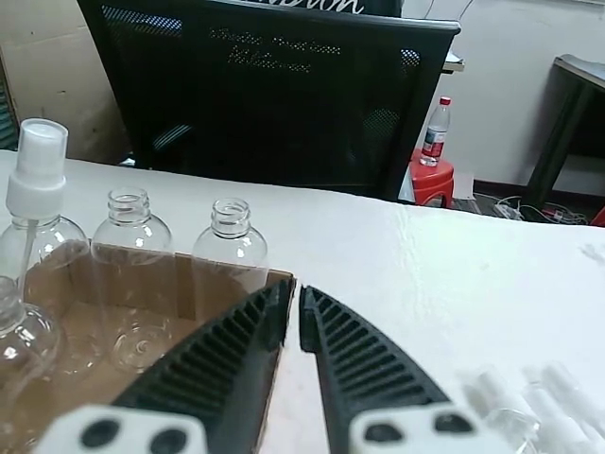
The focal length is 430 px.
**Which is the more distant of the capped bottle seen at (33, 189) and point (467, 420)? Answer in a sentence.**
I'd go with the capped bottle seen at (33, 189).

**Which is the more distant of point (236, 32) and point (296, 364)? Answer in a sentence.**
I'd go with point (236, 32).

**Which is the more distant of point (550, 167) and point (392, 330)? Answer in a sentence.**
I'd go with point (550, 167).

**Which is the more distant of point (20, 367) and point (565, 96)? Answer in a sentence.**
I'd go with point (565, 96).

